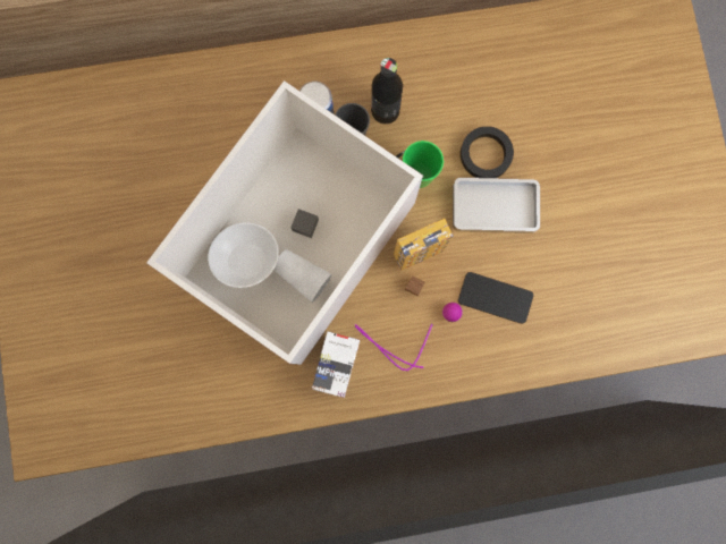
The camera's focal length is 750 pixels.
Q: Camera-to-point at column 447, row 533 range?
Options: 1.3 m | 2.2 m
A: 2.2 m
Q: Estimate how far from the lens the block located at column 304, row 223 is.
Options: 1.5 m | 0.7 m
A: 1.5 m
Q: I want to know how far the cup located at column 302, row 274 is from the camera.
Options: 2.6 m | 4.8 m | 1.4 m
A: 1.4 m
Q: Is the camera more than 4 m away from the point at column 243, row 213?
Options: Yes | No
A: No
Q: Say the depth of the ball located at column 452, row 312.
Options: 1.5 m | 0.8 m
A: 1.5 m
